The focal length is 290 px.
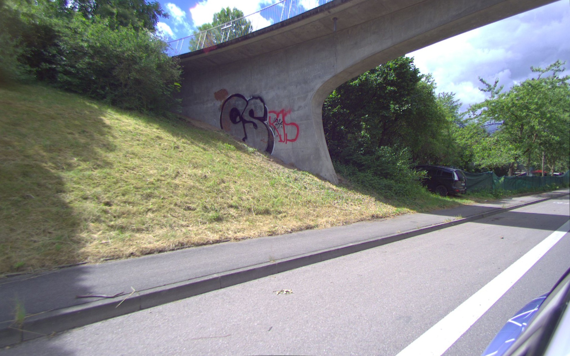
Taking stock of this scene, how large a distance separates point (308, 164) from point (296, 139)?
137cm

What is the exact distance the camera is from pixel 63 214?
5.16 meters

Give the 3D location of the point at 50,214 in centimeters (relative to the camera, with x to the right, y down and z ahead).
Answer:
(-391, 66, 499)

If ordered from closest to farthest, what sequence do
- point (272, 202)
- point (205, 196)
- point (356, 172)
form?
point (205, 196) < point (272, 202) < point (356, 172)

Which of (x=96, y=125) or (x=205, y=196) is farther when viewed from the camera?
(x=96, y=125)

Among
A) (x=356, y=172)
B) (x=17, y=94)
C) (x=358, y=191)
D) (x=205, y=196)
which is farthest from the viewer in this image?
(x=356, y=172)

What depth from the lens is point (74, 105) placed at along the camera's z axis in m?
9.93

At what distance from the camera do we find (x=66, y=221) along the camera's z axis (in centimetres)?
503

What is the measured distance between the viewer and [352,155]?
1684cm

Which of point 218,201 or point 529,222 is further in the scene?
point 529,222

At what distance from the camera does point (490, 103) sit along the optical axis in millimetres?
21695

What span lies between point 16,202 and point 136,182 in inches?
85.2

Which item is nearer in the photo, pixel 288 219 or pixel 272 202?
pixel 288 219

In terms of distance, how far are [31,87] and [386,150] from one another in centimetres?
1583

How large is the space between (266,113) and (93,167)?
33.8 ft

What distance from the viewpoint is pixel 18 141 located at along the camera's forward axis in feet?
21.4

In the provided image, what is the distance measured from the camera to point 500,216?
35.7ft

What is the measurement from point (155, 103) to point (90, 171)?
26.4 feet

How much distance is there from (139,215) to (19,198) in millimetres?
1905

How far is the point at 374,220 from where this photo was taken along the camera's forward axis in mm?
8777

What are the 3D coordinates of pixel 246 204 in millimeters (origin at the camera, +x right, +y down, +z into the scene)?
(-918, 771, 7852)

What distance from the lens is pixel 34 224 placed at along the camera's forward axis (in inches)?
186

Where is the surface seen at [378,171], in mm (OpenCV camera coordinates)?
(5272, -175, 15916)
